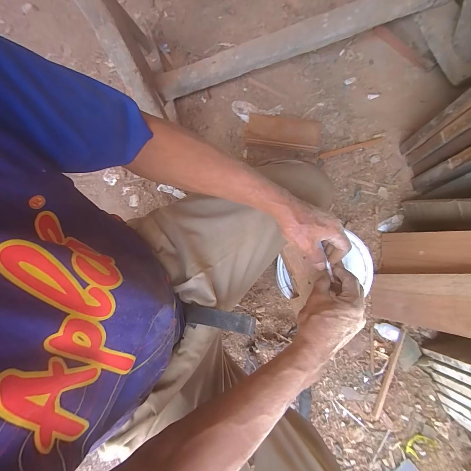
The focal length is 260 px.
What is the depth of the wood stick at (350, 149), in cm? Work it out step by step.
Endpoints: (318, 157), (382, 139)
Real span ≈ 19.4 cm
Span in pixels = √((382 − 318)² + (157 − 139)²) = 66 px
Distance from the camera = focal length × real span ÷ span in pixels = 260 × 19.4 ÷ 66 = 76.4 cm
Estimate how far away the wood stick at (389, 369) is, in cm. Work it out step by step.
Endpoints: (404, 327), (374, 420)
Real span ≈ 23.6 cm
Span in pixels = √((404 − 374)² + (420 − 327)²) = 98 px
Distance from the camera = focal length × real span ÷ span in pixels = 260 × 23.6 ÷ 98 = 62.6 cm
